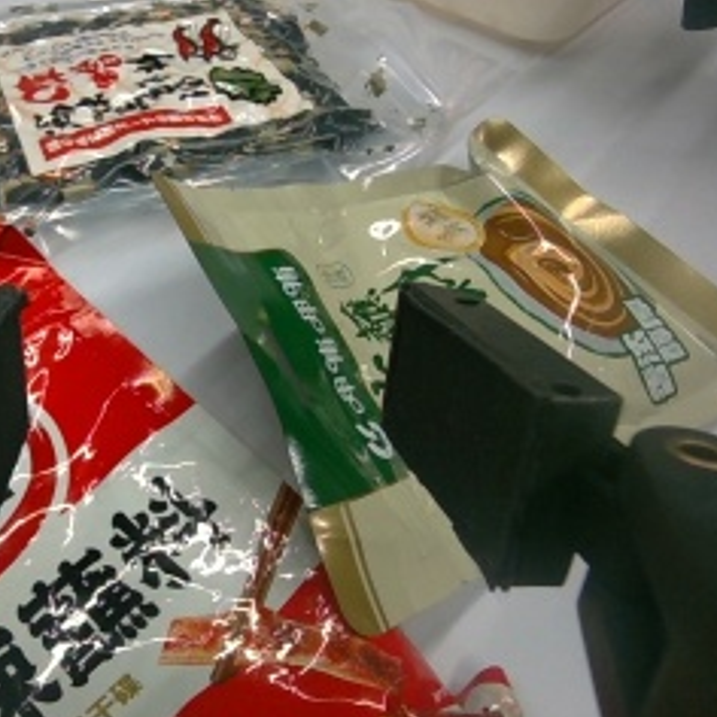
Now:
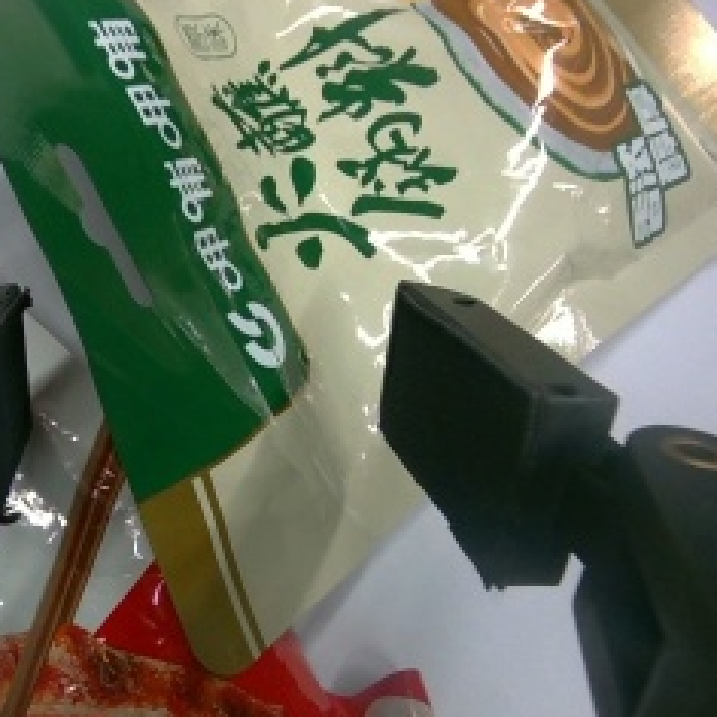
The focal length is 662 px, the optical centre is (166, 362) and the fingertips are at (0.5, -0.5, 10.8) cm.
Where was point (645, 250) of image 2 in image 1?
[663, 407]
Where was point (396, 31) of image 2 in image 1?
[456, 270]
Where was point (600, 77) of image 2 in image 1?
[601, 293]
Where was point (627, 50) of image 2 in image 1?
[623, 276]
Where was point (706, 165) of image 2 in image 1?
[701, 349]
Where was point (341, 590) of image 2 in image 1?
[447, 619]
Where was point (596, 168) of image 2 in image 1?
[608, 349]
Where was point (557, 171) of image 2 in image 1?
[581, 352]
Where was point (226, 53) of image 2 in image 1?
[347, 284]
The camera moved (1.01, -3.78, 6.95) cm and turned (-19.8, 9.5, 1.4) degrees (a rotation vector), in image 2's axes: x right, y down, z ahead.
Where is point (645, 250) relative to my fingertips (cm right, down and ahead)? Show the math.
Same point in image 1: (663, 407)
Lens distortion: small
Corrected for the turn = (663, 407) rotated by (19.8, -9.5, -1.4) degrees = (522, 170)
Parallax in x = 522 - 645 = -123 px
Pixels from centre = 522 - 166 = 356 px
Depth = (focal length * move right - pixels from centre * move ahead) / parallax = (662 * 1.01 - 356 * 6.95) / (-123) = (668.62 - 2474.2) / (-123) = -1805.58 / (-123) = 14.7 cm
Right of the camera = (x - centre x) * depth / focal length = (645 - 166) * 14.7 / 662 = 10.6 cm
Down from the camera = (y - centre y) * depth / focal length = (250 - 362) * 14.7 / 662 = -2.5 cm
From the fingertips = (right, down, depth) - fingertips = (10.6, -2.5, 14.7) - (0.5, -0.5, 10.8) = (10.1, -2.0, 3.9) cm
Between the fingers? no
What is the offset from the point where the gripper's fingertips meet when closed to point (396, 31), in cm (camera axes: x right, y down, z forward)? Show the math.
Same point in image 1: (456, 270)
Lens distortion: small
Corrected for the turn = (456, 270) rotated by (19.8, -9.5, -1.4) degrees = (352, 21)
Parallax in x = 352 - 396 = -44 px
Pixels from centre = 352 - 166 = 186 px
Depth = (focal length * move right - pixels from centre * move ahead) / parallax = (662 * 1.01 - 186 * 6.95) / (-44) = (668.62 - 1292.7) / (-44) = -624.08 / (-44) = 14.2 cm
Right of the camera = (x - centre x) * depth / focal length = (396 - 166) * 14.2 / 662 = 4.9 cm
Down from the camera = (y - centre y) * depth / focal length = (31 - 362) * 14.2 / 662 = -7.1 cm
From the fingertips = (right, down, depth) - fingertips = (4.9, -7.1, 14.2) - (0.5, -0.5, 10.8) = (4.4, -6.6, 3.4) cm
Between the fingers? no
